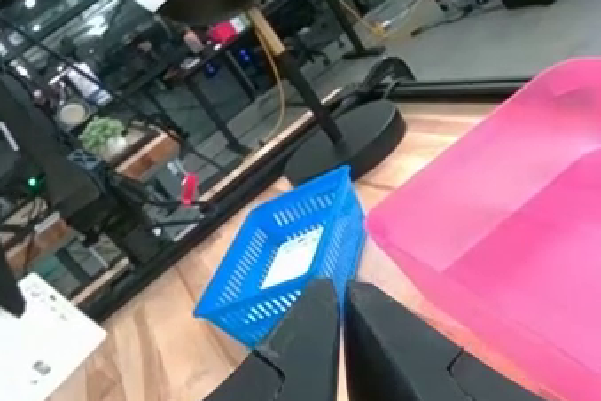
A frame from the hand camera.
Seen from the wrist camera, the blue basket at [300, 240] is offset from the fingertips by 0.006m left.
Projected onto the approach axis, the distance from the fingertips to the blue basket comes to 0.399m.
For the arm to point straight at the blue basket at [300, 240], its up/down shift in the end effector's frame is 0.158m down.
